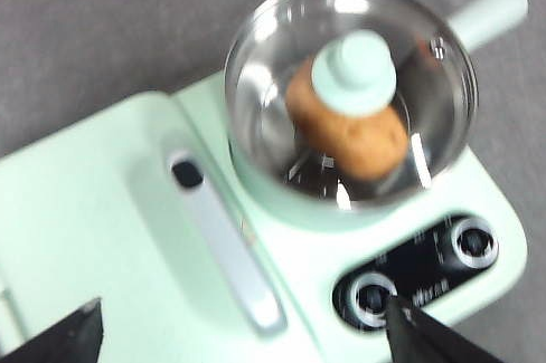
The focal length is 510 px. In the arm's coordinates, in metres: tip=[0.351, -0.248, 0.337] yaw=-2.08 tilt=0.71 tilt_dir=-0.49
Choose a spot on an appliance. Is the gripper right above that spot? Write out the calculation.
Appliance: at (160, 294)
Spot straight below the gripper: (255, 354)
Error right in the image ≈ -0.063 m
Error up in the image ≈ 0.038 m
Image right, in the arm's axes = (cos(yaw), sin(yaw)) = (cos(-2.08), sin(-2.08)) = (-0.487, -0.873)
Image up, in the arm's axes = (-sin(yaw), cos(yaw)) = (0.873, -0.487)
Move = error right · image right + error up · image up = -0.063 · (-0.487, -0.873) + 0.038 · (0.873, -0.487) = (0.064, 0.036) m
New position = tip + move = (0.351, -0.248) + (0.064, 0.036) = (0.415, -0.212) m
Length of the move = √(0.064² + 0.036²) = 0.073 m
Lined up (within 0.02 m)? 0.073 ≥ 0.02, so no
